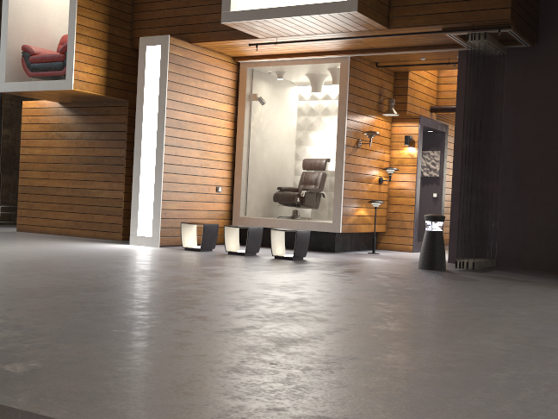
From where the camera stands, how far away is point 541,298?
6.78m

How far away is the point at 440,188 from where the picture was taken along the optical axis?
1388 centimetres

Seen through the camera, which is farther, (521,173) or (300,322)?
(521,173)

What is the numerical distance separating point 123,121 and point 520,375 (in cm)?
967

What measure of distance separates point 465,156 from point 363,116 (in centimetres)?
288

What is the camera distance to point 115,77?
11.9m

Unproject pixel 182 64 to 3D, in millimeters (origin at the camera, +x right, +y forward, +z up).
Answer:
(-1426, 11453, 2163)

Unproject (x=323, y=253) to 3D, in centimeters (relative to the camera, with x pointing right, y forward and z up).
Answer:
(68, 1165, -67)

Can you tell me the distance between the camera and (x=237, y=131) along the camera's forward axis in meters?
12.6

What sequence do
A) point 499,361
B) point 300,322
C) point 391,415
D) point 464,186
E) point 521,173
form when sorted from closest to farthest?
point 391,415
point 499,361
point 300,322
point 464,186
point 521,173

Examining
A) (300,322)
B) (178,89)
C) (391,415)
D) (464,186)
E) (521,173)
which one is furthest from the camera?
(178,89)

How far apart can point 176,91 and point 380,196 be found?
3808 millimetres

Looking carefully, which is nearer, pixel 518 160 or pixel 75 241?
pixel 518 160

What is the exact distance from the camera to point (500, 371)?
11.9 ft

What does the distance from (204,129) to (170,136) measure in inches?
31.7

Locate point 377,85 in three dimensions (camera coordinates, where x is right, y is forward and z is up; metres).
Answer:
(1.63, 12.50, 2.04)

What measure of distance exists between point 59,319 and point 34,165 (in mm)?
9313

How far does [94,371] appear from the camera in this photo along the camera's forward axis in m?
3.31

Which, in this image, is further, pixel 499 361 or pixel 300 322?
pixel 300 322

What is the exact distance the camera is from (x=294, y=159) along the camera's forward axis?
45.9 feet

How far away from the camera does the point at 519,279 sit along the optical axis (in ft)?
28.2

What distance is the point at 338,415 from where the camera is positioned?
2.76 meters

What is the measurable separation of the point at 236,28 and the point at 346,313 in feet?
19.7
